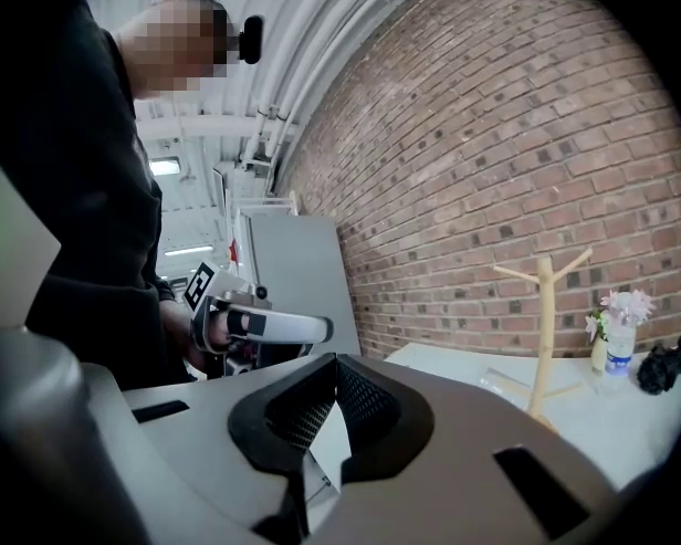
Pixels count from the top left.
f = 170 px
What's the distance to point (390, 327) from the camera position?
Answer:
I'd estimate 841 millimeters.
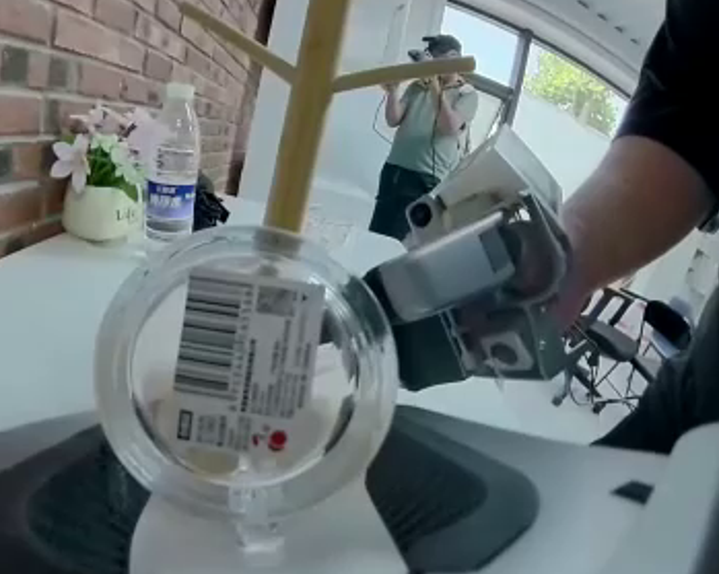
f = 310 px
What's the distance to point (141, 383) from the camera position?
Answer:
I'd estimate 54 millimeters.
